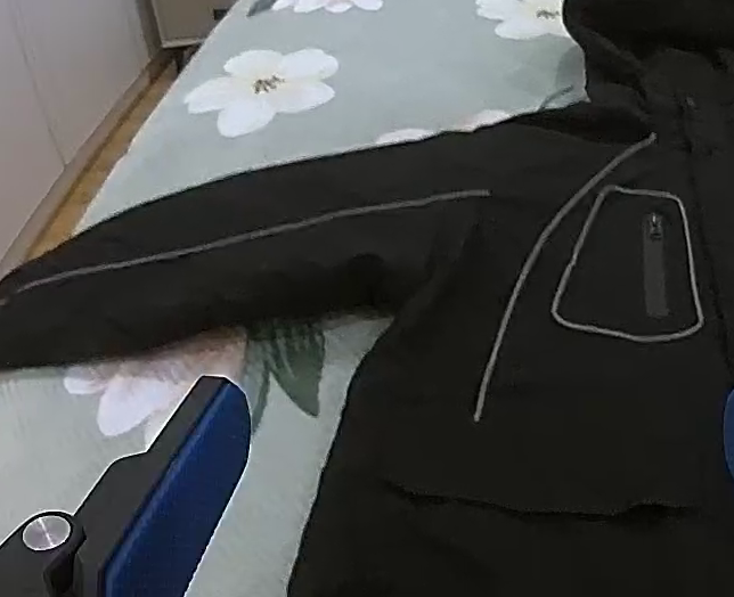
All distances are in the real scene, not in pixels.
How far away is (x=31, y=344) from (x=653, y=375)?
1.538 ft

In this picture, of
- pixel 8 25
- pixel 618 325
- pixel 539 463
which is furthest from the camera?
pixel 8 25

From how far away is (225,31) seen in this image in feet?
3.101

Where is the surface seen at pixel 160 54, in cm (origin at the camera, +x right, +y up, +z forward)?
(-65.5, 71.6, 201.1)

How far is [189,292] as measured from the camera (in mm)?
527

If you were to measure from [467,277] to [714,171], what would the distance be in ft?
0.869

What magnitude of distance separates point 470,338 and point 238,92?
475 millimetres

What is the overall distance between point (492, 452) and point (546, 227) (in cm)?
21.0

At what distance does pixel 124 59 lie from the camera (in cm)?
183.4

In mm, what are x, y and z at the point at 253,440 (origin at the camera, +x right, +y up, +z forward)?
(-76, -94, 458)

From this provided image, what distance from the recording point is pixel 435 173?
1.970ft

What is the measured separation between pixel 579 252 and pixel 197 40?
1.705m

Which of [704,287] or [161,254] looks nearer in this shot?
[704,287]

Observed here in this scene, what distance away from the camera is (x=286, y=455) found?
0.448 m

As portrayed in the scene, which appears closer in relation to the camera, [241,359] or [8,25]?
[241,359]

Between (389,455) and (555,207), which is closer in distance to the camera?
(389,455)

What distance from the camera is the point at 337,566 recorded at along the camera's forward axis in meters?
0.366

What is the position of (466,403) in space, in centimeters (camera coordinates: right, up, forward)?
(6.0, -6.6, 43.6)

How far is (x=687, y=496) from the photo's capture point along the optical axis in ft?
1.170

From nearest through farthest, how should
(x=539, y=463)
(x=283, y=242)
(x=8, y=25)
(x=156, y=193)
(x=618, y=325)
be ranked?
(x=539, y=463) → (x=618, y=325) → (x=283, y=242) → (x=156, y=193) → (x=8, y=25)

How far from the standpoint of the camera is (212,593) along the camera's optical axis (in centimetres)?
38.2

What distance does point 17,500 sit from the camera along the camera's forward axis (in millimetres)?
441

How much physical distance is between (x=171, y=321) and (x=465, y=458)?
0.796 ft
